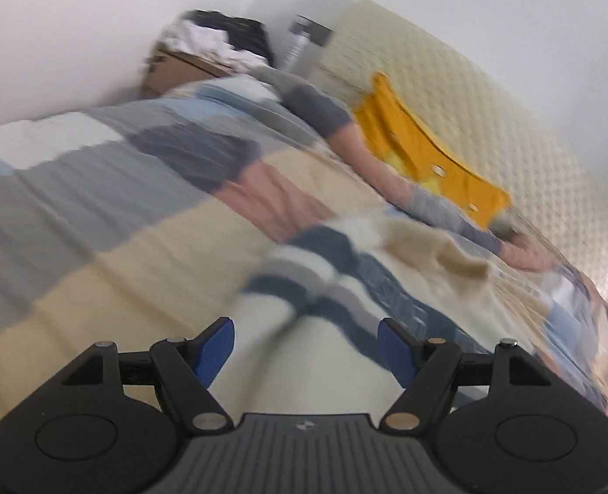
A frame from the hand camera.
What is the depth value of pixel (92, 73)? approximately 0.798 m
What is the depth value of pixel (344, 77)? approximately 1.169 m
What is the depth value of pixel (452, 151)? approximately 1.075 m
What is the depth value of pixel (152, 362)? approximately 0.087 m
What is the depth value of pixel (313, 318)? approximately 0.298 m
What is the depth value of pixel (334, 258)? approximately 0.392 m
